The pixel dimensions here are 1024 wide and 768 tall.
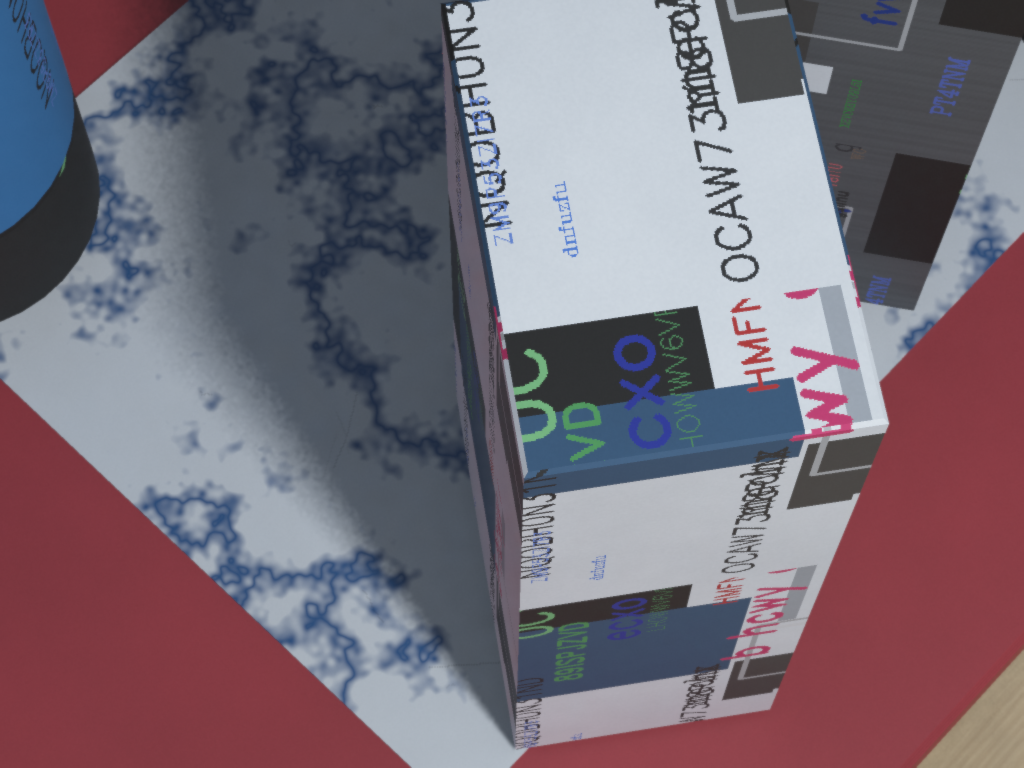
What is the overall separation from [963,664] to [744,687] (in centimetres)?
6.3

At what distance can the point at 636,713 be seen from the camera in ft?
1.812

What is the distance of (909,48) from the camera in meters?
0.496

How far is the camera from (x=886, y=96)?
1.690 ft

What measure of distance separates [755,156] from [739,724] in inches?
7.76

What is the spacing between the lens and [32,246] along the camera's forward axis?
23.09 inches

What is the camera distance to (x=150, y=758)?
0.566m

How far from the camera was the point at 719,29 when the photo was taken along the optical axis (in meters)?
0.425

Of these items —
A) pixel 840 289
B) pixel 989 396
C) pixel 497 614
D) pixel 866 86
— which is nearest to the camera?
pixel 840 289

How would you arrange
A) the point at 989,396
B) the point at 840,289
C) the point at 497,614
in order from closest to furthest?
the point at 840,289
the point at 497,614
the point at 989,396

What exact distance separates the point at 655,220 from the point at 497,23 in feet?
0.156

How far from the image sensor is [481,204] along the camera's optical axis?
41.1 cm

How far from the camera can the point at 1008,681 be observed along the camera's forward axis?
1.431m

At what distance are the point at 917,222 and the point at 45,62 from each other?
0.677 ft

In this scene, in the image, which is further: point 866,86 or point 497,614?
point 497,614

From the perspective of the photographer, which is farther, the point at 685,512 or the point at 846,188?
the point at 846,188

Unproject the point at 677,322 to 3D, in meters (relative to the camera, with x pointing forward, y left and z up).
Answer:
(0.403, -0.028, 0.010)

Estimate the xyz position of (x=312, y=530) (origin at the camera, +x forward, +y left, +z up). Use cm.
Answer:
(58.7, 4.9, -3.6)

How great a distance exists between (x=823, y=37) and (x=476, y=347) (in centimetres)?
9.9

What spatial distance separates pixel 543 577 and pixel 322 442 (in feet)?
0.530

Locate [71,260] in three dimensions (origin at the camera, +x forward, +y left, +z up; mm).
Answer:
(610, 112, 32)

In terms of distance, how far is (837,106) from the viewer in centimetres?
52.3
